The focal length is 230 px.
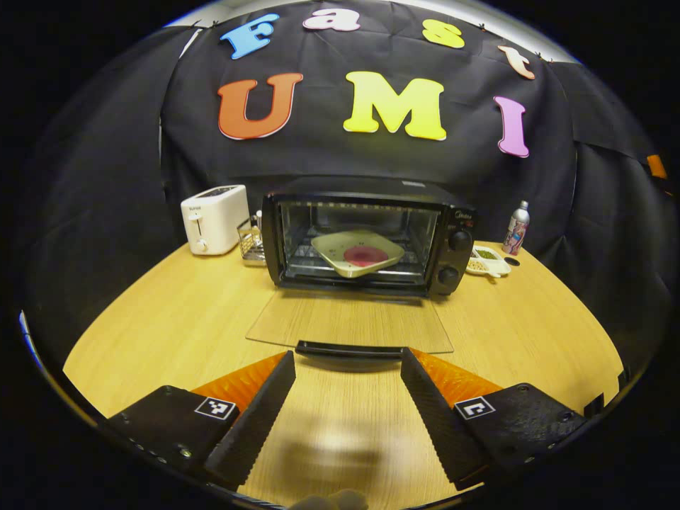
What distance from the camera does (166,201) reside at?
627 millimetres

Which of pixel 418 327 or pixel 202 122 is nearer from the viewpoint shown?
pixel 418 327

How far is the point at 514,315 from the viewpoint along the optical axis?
0.317 m

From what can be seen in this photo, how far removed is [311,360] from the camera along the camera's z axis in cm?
26.3

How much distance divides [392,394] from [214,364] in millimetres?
235

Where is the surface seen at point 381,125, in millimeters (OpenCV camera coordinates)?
(123, -458, 590)

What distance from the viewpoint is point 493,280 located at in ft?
1.388

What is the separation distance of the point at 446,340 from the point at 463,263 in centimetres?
14.1

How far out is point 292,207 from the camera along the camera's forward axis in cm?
39.2

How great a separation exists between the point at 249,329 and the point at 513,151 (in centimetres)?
98.1

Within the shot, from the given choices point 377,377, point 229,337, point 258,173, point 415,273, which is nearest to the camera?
point 377,377

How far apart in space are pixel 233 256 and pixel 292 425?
0.440 metres

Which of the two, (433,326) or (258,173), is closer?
(433,326)

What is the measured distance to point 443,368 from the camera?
0.349 feet

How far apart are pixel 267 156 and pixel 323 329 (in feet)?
1.987

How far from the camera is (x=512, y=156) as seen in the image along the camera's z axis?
0.569 metres

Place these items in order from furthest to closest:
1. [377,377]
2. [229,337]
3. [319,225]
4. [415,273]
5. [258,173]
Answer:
1. [258,173]
2. [319,225]
3. [415,273]
4. [229,337]
5. [377,377]

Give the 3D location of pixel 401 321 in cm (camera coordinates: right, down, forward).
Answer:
(9.6, 11.9, 32.9)

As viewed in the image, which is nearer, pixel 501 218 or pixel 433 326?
pixel 433 326

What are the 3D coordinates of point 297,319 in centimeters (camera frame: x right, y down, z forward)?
(-6.8, 11.3, 33.6)

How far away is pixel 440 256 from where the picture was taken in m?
0.328

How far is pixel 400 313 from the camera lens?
34.8 cm

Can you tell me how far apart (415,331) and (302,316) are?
0.178 meters
